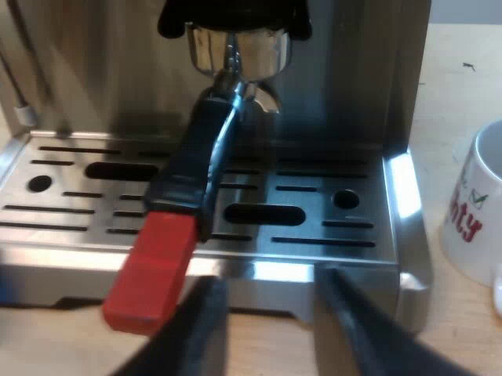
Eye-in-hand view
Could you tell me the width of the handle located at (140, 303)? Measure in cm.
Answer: around 2.3 centimeters
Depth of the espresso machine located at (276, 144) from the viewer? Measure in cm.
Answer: around 37.6 centimeters
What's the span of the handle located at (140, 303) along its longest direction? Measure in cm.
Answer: around 4.9 centimeters
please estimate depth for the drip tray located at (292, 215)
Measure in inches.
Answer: around 13.1 inches
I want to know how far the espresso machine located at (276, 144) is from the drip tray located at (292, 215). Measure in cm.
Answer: around 7.0 centimeters
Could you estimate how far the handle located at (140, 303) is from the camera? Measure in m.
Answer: around 0.163 meters
